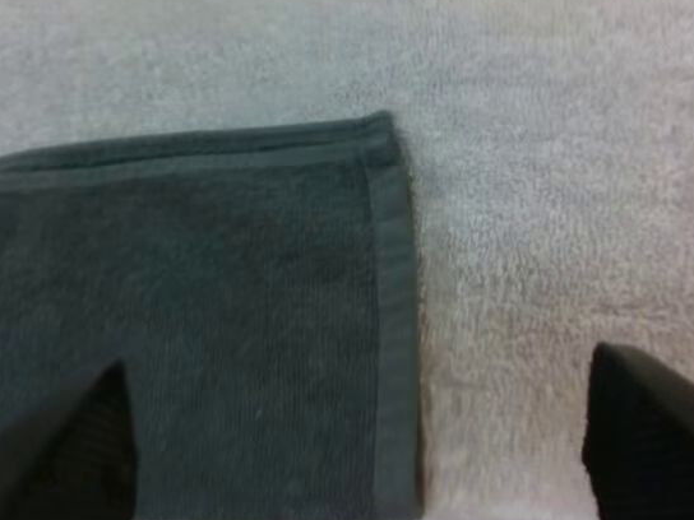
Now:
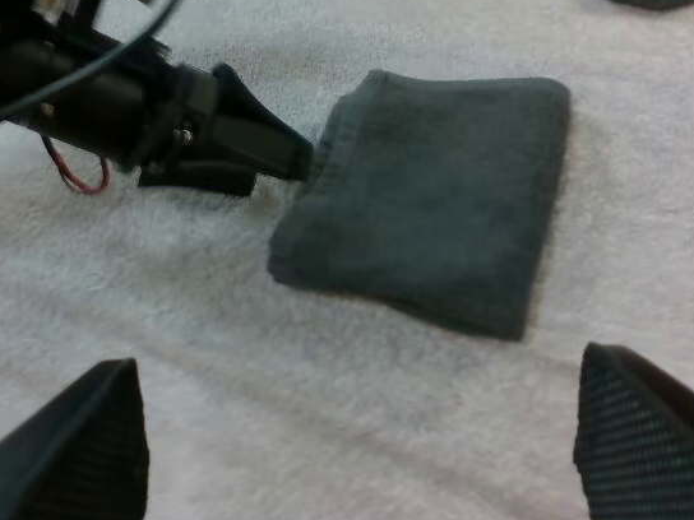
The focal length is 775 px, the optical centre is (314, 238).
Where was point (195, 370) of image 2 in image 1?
out of view
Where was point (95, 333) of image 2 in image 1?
out of view
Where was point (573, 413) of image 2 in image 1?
out of view
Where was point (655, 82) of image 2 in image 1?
[560, 82]
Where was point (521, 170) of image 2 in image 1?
[389, 264]
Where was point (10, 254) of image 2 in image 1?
out of view
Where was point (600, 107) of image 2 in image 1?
[486, 138]
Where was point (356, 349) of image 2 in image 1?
out of view
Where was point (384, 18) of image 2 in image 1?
[148, 28]
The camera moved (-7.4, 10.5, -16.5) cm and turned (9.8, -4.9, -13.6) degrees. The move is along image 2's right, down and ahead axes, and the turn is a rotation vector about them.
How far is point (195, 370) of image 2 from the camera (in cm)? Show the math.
Match in image 1: out of view, so can't triangulate
Estimated depth ≈ 44.8 cm
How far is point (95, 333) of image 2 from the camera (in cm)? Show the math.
Match in image 1: out of view, so can't triangulate
Estimated depth ≈ 48.1 cm
